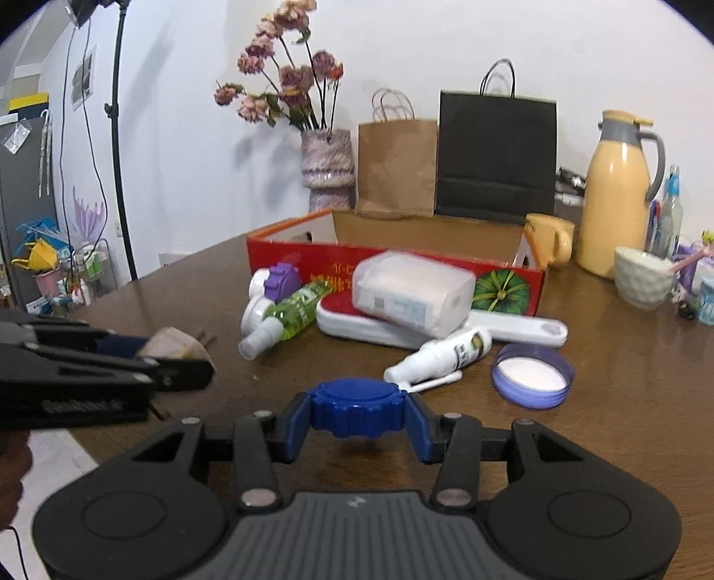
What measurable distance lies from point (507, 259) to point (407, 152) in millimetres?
380

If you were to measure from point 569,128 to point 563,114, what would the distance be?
3.6 centimetres

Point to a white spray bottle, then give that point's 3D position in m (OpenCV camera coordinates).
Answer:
(442, 353), at (0.061, 0.023, 0.236)

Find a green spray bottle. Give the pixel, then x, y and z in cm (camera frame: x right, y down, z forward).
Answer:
(290, 312), at (-6.1, -0.8, 29.6)

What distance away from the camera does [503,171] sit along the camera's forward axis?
58.3 centimetres

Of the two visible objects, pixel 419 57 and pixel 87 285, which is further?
pixel 87 285

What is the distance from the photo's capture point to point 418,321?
241 millimetres

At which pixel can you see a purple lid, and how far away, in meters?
(533,375), 0.235 meters

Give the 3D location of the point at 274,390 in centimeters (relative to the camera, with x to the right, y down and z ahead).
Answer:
(-6.3, 5.1, 24.0)

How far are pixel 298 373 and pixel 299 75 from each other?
64.5 cm

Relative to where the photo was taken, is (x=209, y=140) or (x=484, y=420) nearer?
(x=484, y=420)

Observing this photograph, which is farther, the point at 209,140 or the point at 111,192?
the point at 111,192

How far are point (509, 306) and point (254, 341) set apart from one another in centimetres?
23.0

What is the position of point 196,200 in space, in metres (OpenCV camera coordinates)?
(-0.604, -0.454, 1.076)

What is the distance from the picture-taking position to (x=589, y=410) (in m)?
0.201

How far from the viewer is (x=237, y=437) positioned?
82 mm

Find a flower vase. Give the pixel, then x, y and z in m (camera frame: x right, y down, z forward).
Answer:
[328, 170], at (-0.070, -0.359, 0.727)

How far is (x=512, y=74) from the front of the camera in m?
0.518

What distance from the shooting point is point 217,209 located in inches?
41.70

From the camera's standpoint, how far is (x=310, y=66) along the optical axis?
55.9 cm

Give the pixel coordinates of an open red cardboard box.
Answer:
(509,286)

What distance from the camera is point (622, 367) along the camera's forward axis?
0.243 meters

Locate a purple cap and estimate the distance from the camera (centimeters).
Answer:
[281,279], 31.9 centimeters
